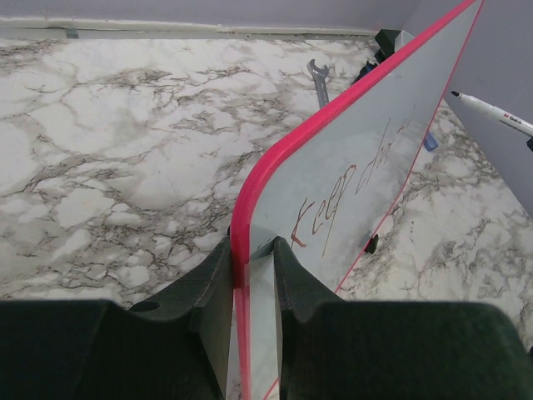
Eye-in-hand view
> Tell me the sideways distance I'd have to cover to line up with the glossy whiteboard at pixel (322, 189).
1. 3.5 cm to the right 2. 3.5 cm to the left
1
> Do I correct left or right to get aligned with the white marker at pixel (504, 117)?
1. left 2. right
2
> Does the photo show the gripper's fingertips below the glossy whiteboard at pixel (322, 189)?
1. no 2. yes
2
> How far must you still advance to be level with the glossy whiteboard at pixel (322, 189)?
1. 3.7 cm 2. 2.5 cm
1
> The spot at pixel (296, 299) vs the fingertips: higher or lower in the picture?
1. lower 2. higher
1
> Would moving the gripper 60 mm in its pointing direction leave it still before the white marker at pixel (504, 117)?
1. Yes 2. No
1
